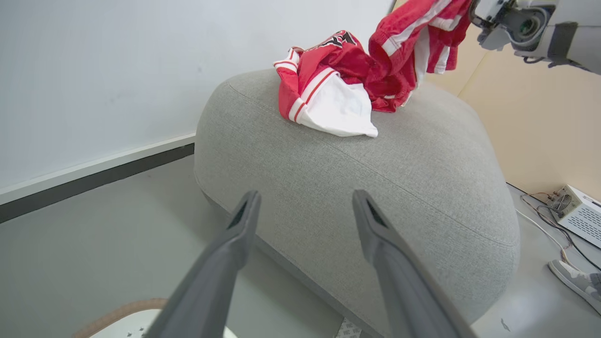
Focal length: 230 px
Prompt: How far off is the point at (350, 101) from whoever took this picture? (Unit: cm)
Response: approx. 34.1 centimeters

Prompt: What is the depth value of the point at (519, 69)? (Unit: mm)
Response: approx. 1062 millimeters

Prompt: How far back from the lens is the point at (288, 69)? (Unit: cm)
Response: approx. 32.7 centimeters

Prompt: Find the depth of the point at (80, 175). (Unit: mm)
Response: approx. 471 millimeters

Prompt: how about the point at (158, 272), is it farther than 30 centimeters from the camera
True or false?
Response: true

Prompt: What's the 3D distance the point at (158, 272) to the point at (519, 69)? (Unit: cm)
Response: approx. 163.8 centimeters

